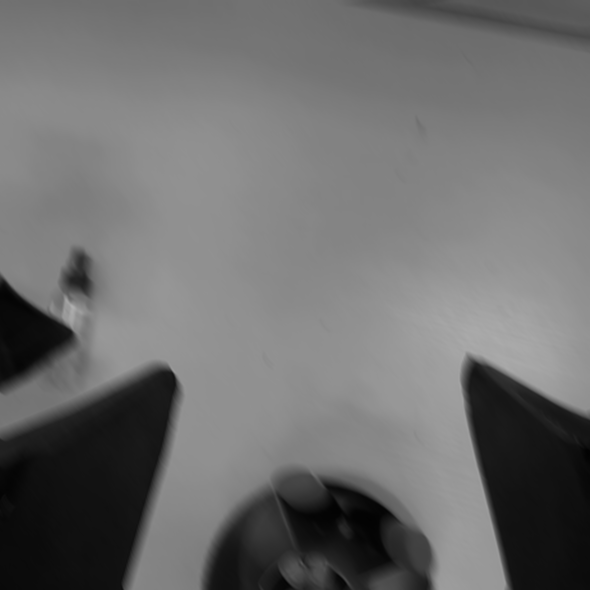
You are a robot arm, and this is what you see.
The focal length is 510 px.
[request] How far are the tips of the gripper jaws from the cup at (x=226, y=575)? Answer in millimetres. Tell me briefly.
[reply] About 276 millimetres from the cup at (x=226, y=575).
